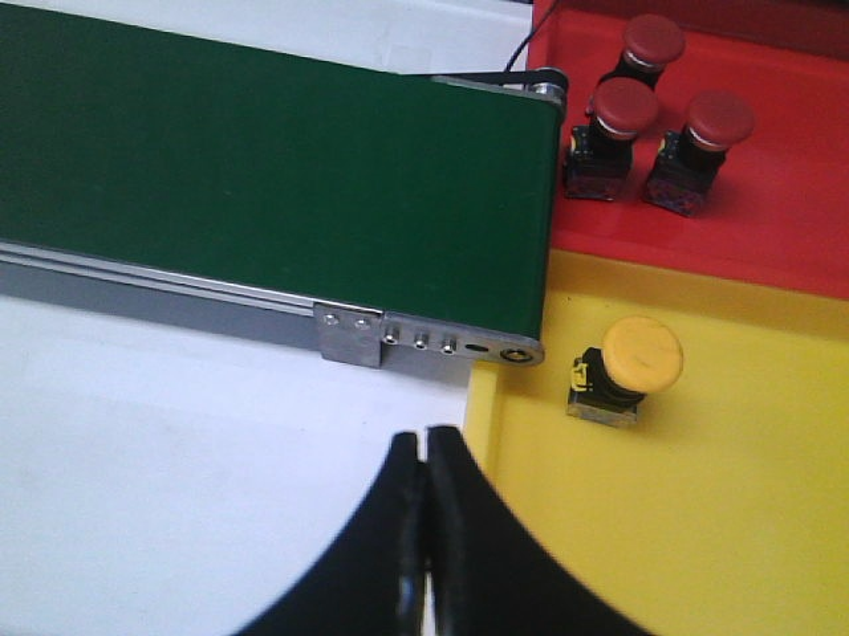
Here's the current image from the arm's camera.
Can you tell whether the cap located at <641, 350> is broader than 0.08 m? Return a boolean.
false
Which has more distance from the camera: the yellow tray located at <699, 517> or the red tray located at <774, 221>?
the red tray
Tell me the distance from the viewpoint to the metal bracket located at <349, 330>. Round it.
around 0.33 m
